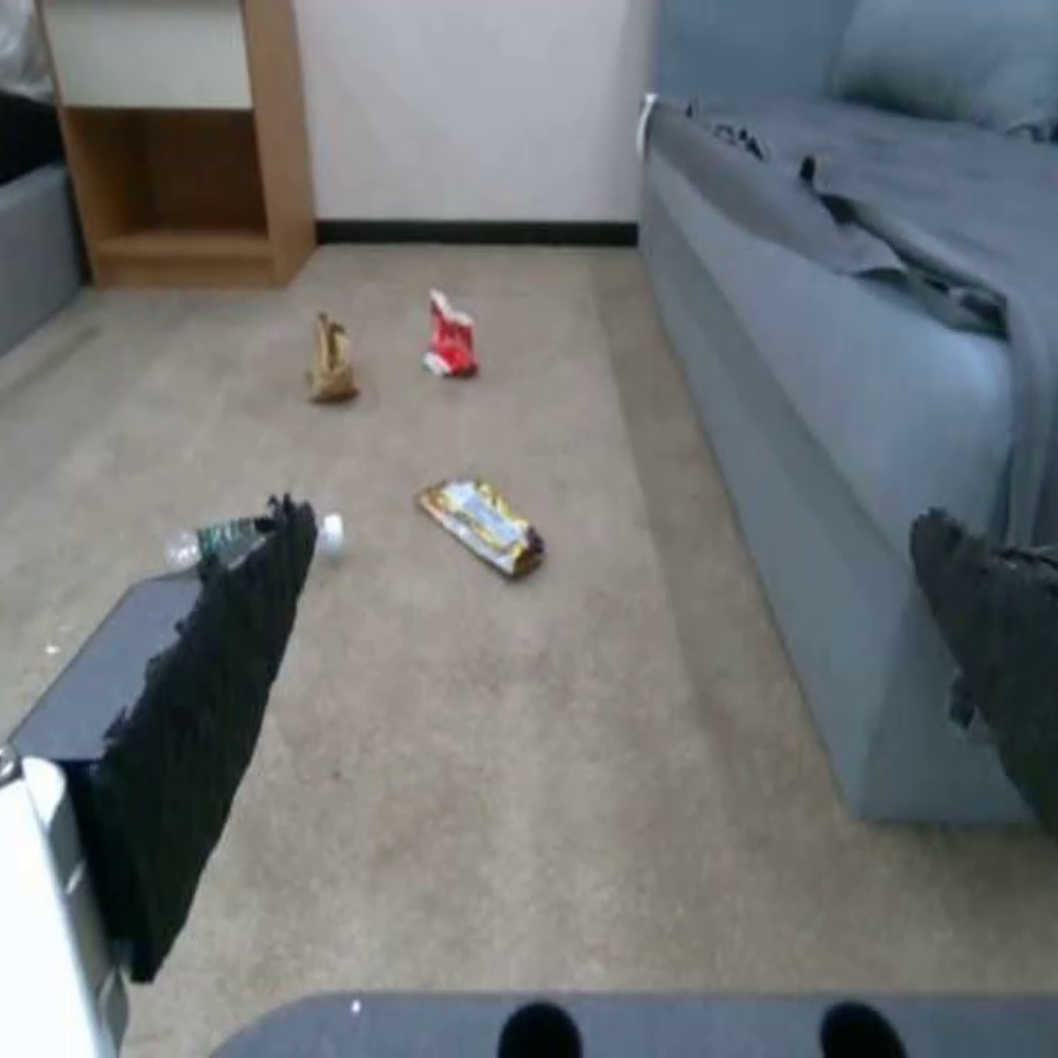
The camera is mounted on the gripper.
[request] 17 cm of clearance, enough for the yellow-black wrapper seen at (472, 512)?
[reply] yes
